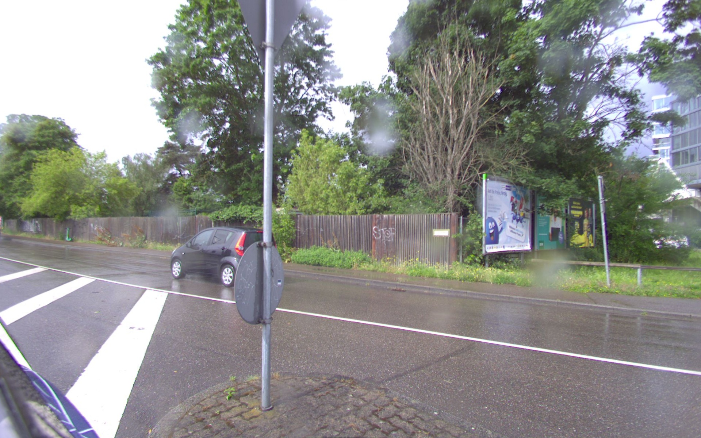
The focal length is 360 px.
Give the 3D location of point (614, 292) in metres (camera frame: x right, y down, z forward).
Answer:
(6.68, 1.80, 9.05)

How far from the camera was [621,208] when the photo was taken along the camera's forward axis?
2022 cm

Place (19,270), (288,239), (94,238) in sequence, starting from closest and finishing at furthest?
(288,239), (19,270), (94,238)

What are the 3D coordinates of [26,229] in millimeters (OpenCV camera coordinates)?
(-37466, 1273, 42852)

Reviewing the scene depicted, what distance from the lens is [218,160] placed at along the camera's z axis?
30098 mm

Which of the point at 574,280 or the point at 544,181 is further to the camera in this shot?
the point at 544,181

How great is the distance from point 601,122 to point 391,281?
10130mm

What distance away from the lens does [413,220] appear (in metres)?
12.9

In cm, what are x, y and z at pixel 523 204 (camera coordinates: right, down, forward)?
(699, -51, 1428)

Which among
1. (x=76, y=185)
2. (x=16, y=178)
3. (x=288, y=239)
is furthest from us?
(x=16, y=178)

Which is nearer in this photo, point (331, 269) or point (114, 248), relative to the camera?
point (331, 269)

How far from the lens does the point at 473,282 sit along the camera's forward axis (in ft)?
35.0

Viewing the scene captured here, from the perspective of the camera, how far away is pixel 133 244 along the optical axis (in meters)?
24.0

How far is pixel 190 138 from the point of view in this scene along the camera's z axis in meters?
26.5

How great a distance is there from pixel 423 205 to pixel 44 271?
46.0 feet

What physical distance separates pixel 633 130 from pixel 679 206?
543 inches

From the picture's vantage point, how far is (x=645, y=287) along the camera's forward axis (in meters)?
9.10

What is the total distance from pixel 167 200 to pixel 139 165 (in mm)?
9725

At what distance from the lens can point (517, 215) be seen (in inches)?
543

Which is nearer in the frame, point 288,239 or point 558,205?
point 288,239

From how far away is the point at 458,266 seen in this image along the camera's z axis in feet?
38.2

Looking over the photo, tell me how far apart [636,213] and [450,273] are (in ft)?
50.5

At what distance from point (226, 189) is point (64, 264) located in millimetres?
17462
